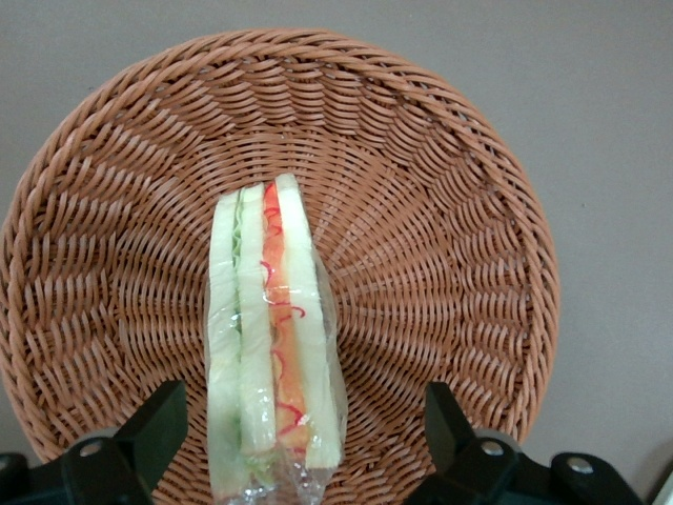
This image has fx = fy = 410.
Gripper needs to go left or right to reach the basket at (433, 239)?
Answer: right
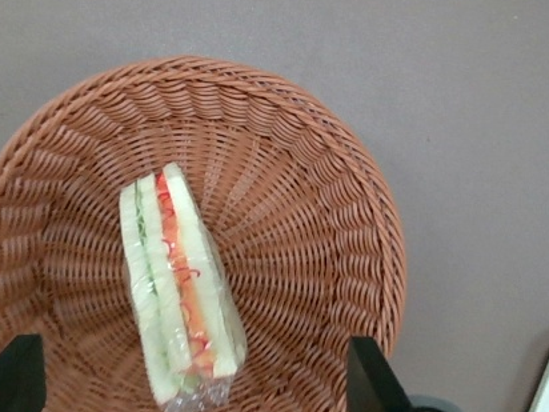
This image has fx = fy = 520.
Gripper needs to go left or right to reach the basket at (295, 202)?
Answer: right
